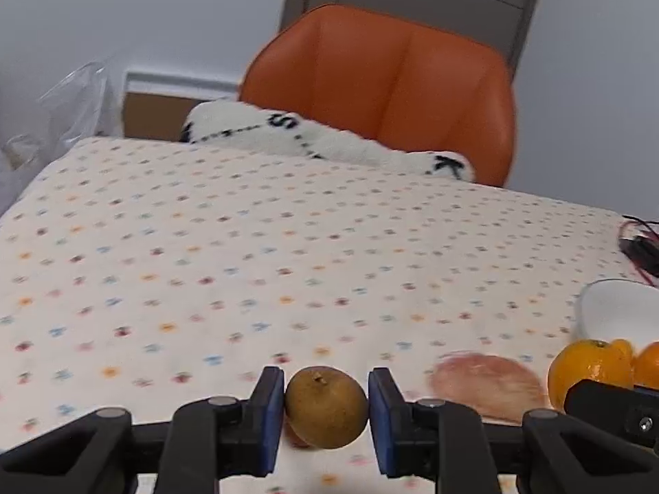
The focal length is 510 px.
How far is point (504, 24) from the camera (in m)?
1.674
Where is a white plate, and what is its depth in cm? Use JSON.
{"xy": [614, 309], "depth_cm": 35.8}
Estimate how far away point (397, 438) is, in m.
0.103
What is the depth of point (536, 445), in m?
0.086
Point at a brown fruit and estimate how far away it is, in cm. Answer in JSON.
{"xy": [324, 402], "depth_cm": 13.7}
